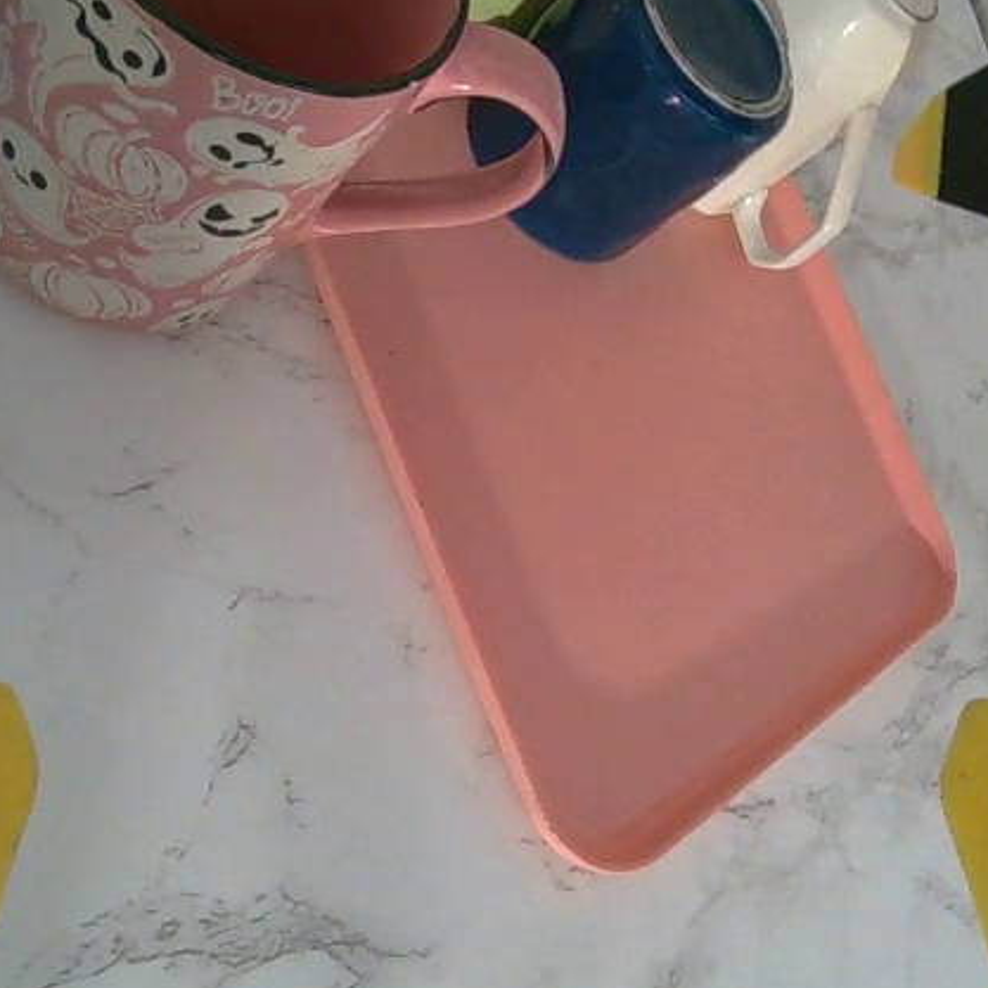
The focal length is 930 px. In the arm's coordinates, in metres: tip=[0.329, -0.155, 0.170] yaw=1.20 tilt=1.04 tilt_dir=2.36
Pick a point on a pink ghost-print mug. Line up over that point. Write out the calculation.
Pink ghost-print mug: at (202, 100)
Going straight down, the gripper lands at: (109, 785)
Error right in the image ~ -0.028 m (measured parallel to the ground, though from here the point appears right of the landing spot)
Error up in the image ~ 0.109 m
Image right, in the arm's axes = (cos(yaw), sin(yaw)) = (cos(1.20), sin(1.20)) = (0.362, 0.932)
Image up, in the arm's axes = (-sin(yaw), cos(yaw)) = (-0.932, 0.362)
Move = error right * image right + error up * image up = -0.028 * (0.362, 0.932) + 0.109 * (-0.932, 0.362) = (-0.112, 0.013) m
Target = tip + move = (0.329, -0.155) + (-0.112, 0.013) = (0.217, -0.142) m
Distance to move = sqrt((-0.112)**2 + 0.013**2) = 0.113 m
Lined up already (within 0.02 m)? 0.113 >= 0.02, so no
